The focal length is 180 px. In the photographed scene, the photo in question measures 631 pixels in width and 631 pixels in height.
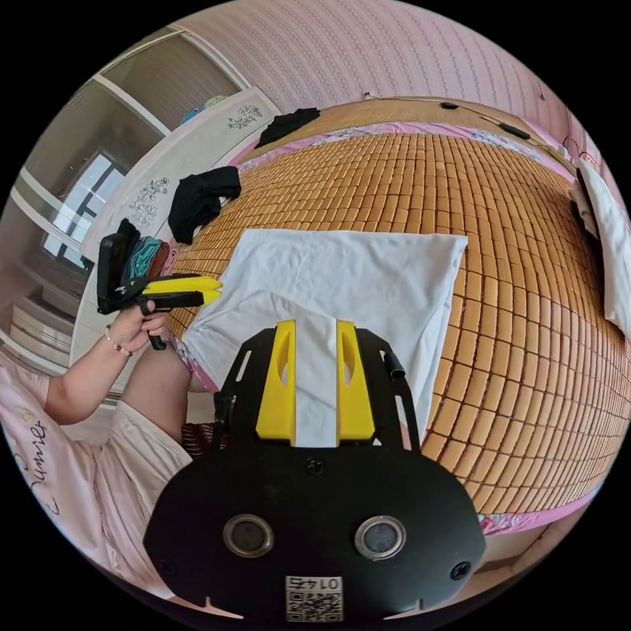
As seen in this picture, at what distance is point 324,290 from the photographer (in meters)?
0.269

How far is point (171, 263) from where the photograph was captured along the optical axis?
0.659m

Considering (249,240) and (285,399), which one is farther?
(249,240)

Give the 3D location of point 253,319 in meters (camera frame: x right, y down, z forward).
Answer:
(-0.109, -0.002, 0.308)

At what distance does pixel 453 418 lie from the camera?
0.487 feet

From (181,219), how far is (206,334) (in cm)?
56.9

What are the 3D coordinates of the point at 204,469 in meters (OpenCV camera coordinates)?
(-0.035, 0.046, 0.039)

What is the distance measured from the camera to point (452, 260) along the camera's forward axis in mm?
193

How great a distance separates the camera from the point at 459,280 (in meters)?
0.191

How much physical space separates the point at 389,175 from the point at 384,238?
0.210 m

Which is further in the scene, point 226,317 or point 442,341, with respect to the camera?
point 226,317

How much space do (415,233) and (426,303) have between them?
12.2cm

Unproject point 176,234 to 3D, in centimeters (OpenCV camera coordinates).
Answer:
(-58.8, -36.4, 59.1)

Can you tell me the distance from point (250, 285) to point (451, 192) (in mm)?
432

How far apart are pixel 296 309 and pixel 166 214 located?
1.240 metres

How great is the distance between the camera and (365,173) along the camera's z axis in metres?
0.344

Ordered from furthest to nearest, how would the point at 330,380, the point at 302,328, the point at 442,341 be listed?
the point at 302,328 → the point at 330,380 → the point at 442,341

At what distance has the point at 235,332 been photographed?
1.036 feet

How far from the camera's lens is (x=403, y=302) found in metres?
0.214

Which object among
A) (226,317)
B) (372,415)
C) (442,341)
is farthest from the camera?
(226,317)

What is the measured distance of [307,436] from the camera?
206 mm

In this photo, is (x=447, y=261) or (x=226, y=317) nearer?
(x=447, y=261)

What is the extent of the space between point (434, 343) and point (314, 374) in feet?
0.492
